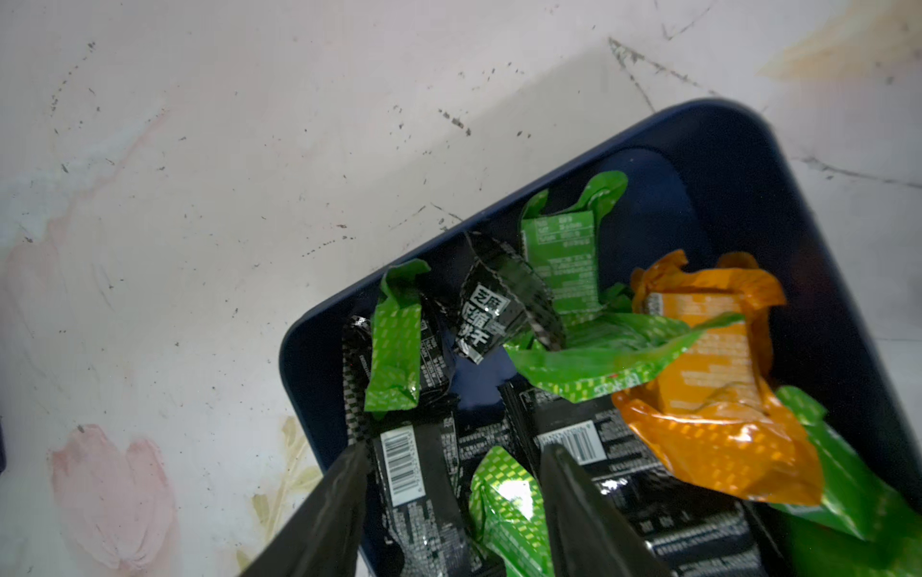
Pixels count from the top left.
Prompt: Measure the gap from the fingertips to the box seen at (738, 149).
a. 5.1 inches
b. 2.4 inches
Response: a

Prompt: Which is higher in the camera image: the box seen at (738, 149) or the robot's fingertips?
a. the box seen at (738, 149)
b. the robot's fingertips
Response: a

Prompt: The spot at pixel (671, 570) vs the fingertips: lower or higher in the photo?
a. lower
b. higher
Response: a

